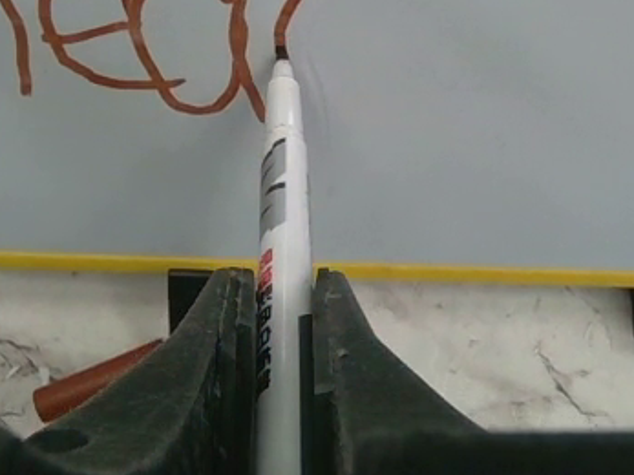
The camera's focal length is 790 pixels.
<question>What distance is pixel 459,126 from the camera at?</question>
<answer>0.215m.</answer>
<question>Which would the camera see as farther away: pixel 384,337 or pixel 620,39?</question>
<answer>Pixel 384,337.</answer>
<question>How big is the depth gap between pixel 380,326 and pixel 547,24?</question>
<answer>0.072m.</answer>
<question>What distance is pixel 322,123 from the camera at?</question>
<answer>0.212m.</answer>
